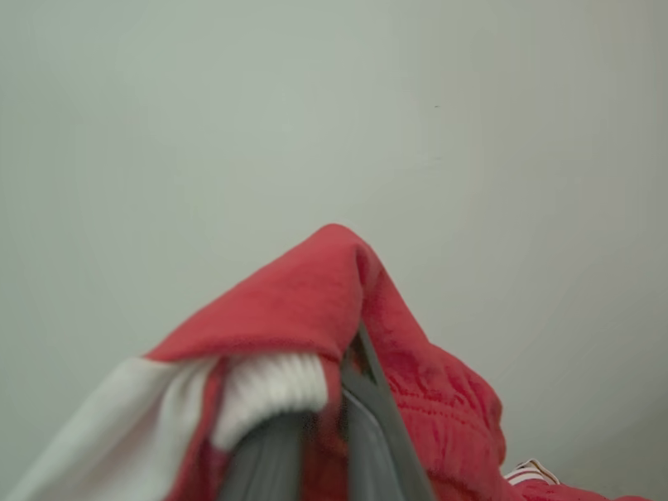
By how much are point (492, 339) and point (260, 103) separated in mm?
617

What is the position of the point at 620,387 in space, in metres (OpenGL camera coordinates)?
(0.539, -0.256, -0.728)

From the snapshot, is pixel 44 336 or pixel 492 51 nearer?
pixel 44 336

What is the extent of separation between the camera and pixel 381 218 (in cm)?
76.6

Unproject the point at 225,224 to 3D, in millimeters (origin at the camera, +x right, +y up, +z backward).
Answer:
(-202, 46, -748)

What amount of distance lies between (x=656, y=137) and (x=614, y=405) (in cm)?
53.5

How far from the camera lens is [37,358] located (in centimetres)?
69.1

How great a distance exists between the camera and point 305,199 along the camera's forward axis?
0.763 meters

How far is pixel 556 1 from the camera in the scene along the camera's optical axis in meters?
0.835

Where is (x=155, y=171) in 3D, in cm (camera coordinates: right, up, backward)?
(-32.9, 14.4, -75.3)

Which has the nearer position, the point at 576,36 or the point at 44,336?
the point at 44,336

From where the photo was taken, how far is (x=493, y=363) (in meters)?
0.738

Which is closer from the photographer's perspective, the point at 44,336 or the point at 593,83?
the point at 44,336

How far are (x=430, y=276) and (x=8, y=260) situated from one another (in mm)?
765

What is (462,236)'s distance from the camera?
2.523 ft

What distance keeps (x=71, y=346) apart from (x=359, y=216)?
570 mm

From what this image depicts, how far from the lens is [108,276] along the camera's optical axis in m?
0.721

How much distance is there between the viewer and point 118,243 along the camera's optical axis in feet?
2.396

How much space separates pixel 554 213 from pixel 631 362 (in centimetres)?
32.3

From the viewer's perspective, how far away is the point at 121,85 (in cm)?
76.8

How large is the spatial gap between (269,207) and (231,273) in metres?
0.141
